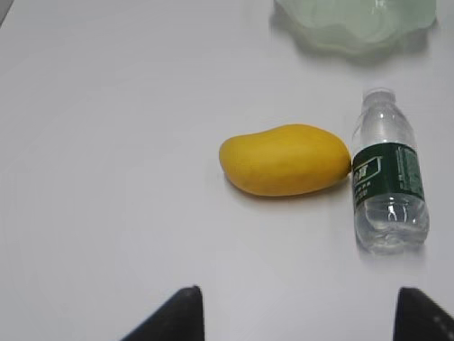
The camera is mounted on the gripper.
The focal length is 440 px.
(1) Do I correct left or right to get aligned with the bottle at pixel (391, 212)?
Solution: Right!
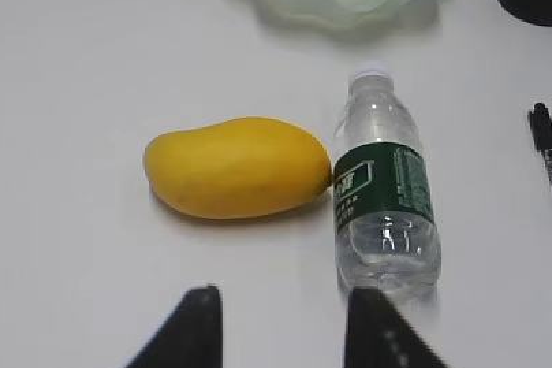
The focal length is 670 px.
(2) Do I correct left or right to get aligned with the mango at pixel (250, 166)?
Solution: Left!
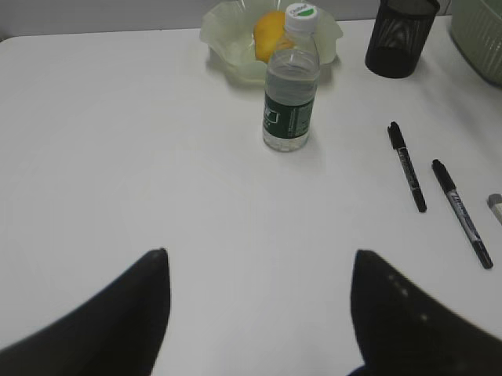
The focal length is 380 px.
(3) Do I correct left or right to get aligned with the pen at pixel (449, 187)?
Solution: Right!
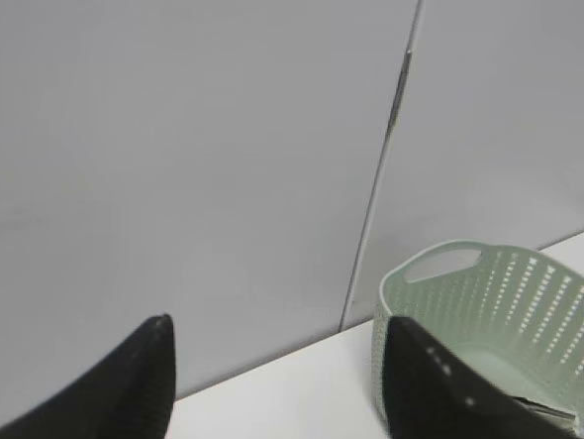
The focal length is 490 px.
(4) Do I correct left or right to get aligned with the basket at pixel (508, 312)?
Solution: Right!
